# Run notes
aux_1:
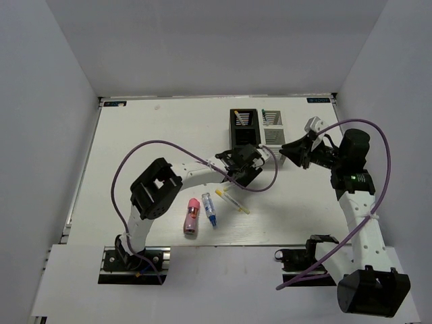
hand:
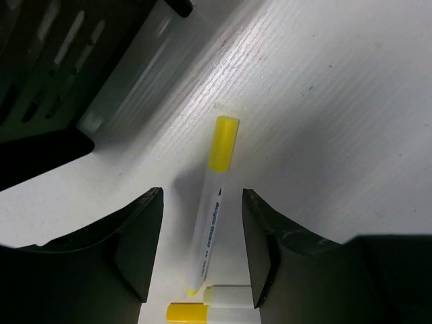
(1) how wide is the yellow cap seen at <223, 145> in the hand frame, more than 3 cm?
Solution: No
